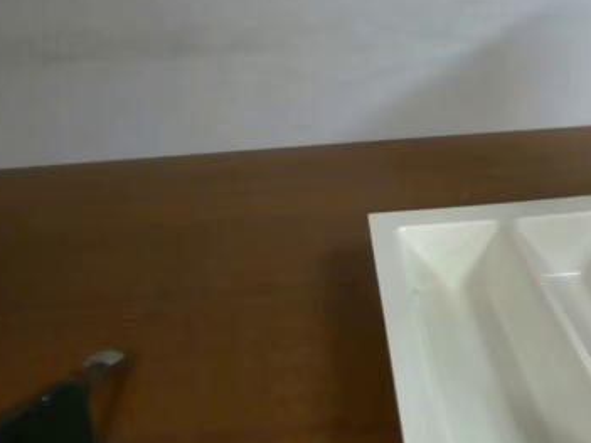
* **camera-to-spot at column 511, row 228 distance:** 36cm
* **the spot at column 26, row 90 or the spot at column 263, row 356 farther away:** The spot at column 26, row 90
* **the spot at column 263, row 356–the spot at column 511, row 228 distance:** 18cm
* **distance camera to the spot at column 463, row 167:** 53cm
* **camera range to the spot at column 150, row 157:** 63cm
